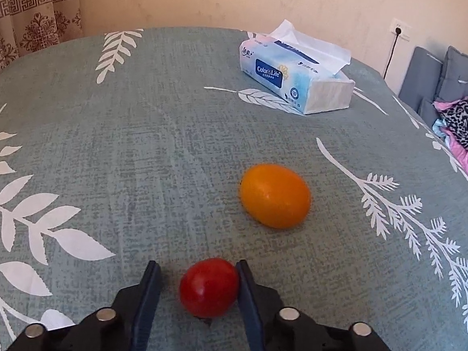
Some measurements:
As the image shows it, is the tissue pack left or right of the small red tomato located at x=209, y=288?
Right
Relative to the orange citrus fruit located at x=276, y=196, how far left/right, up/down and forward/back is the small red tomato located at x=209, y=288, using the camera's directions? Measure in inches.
Left: 1.5 inches, down: 1.6 inches and back: 1.1 inches
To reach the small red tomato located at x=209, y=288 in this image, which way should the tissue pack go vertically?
Down
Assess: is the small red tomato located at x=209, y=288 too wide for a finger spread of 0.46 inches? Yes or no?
Yes
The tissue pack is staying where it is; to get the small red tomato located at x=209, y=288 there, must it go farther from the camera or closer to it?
Farther
